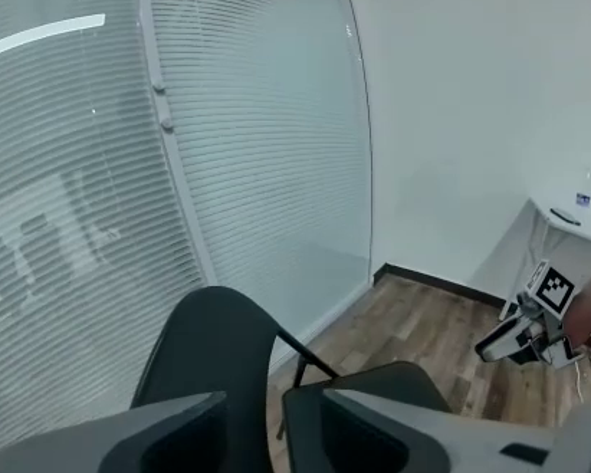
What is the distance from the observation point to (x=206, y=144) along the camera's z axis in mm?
651

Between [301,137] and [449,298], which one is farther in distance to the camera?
[449,298]

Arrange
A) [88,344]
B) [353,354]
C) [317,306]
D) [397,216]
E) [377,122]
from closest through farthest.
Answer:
[88,344] → [353,354] → [317,306] → [377,122] → [397,216]

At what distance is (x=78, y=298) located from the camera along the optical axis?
0.417 meters

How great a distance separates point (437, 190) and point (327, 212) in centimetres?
78.3

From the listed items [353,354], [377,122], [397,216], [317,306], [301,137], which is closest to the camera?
[301,137]

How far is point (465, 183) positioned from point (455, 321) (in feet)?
2.787

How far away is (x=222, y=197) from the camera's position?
71.1 centimetres

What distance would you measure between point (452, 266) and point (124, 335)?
72.72 inches

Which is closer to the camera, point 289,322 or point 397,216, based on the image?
point 289,322

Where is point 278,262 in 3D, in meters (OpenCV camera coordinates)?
(-0.073, 0.109, 0.921)

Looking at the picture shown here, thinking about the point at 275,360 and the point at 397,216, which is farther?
the point at 397,216

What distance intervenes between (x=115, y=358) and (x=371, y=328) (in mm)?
1276

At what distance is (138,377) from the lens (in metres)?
0.526

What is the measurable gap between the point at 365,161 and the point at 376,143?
0.526ft

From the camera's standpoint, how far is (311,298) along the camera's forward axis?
112.2cm

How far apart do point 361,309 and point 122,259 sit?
1341 mm

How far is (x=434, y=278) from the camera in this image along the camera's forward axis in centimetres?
146.7

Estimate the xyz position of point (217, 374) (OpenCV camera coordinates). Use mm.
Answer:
(-90, 156, 205)

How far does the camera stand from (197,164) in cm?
63.9

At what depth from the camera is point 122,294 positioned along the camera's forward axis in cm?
50.7

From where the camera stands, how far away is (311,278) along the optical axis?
109.3 cm

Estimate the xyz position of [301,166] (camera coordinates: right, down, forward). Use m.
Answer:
(0.026, -0.304, 0.946)
